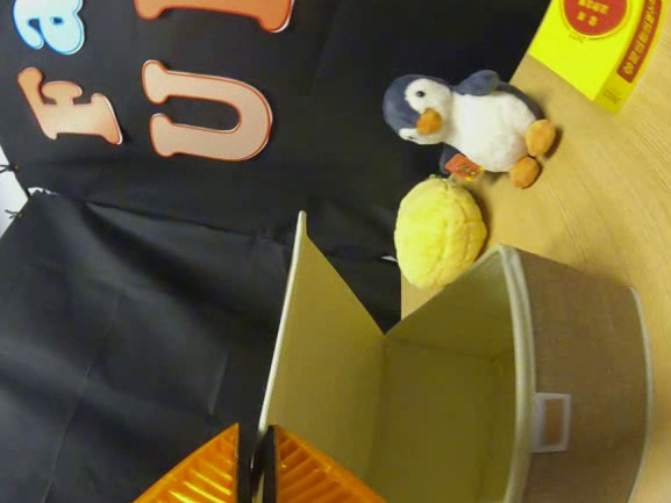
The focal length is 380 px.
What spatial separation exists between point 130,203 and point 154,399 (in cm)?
72.4

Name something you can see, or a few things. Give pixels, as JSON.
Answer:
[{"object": "storage box", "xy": [579, 382]}, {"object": "small label window", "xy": [551, 421]}]

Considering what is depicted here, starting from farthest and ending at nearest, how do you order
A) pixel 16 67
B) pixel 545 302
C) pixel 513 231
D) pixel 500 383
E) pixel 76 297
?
pixel 76 297 → pixel 16 67 → pixel 513 231 → pixel 500 383 → pixel 545 302

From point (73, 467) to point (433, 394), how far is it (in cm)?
88.6

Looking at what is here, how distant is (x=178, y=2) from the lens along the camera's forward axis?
532mm

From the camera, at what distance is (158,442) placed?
742 millimetres

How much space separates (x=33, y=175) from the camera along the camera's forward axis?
1014mm

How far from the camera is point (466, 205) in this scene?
0.52m

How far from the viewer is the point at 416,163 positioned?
0.88m

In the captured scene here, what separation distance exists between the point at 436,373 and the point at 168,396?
744 mm

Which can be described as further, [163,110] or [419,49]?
[163,110]

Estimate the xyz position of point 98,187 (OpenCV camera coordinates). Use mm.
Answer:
(-761, -255, 1060)

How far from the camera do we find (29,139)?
0.86m

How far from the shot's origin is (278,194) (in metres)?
1.03

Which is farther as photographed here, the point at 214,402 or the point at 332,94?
the point at 214,402

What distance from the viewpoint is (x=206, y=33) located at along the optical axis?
602 mm

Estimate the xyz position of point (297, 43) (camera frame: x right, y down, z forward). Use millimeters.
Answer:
(-50, -456, 628)

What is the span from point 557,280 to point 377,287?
0.91 metres
